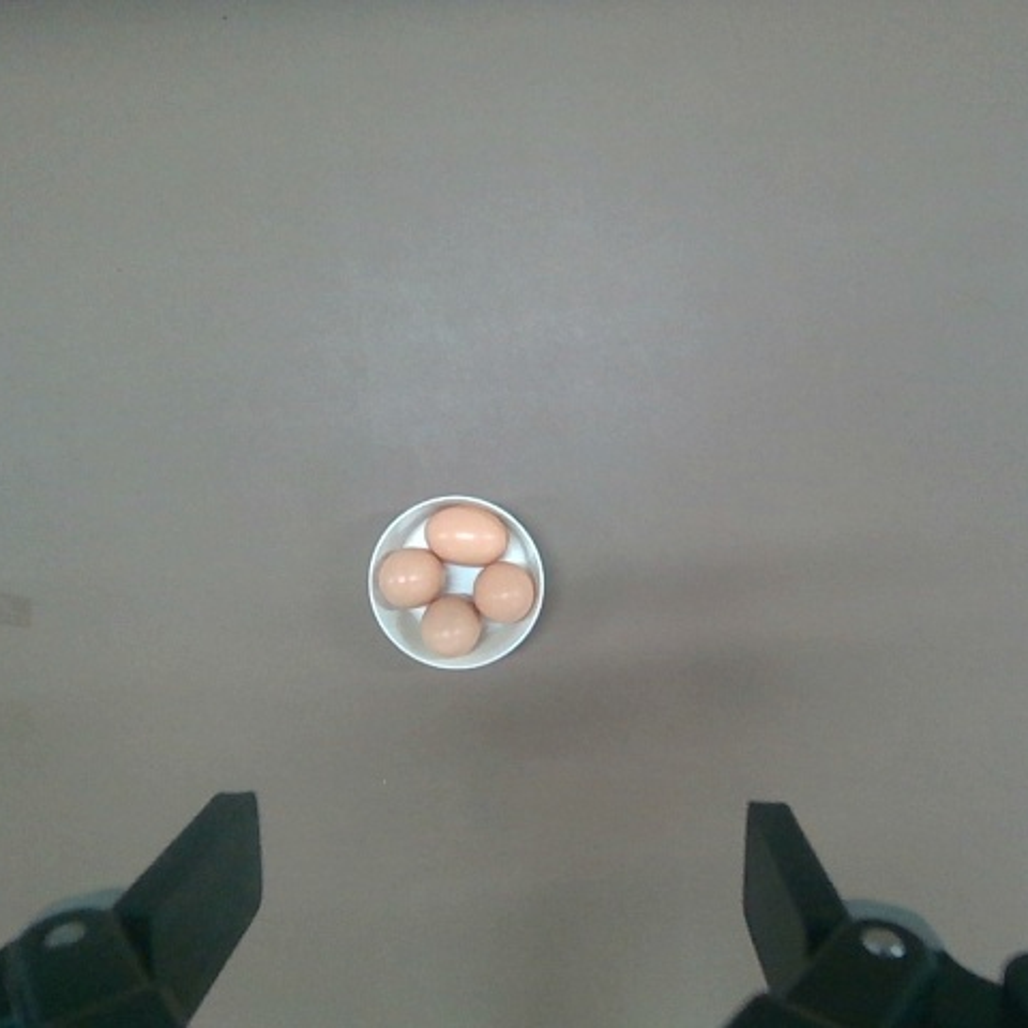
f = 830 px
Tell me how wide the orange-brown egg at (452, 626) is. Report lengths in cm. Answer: roughly 4.0 centimeters
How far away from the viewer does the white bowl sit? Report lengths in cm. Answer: roughly 58.7 centimeters
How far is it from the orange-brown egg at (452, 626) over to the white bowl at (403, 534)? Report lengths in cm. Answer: roughly 7.7 centimeters
